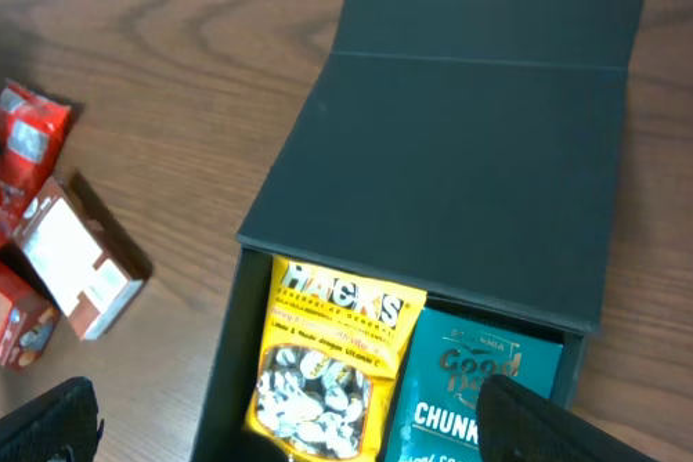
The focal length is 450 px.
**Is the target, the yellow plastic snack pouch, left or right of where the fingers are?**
right

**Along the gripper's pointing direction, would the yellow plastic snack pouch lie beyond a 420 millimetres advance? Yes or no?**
no

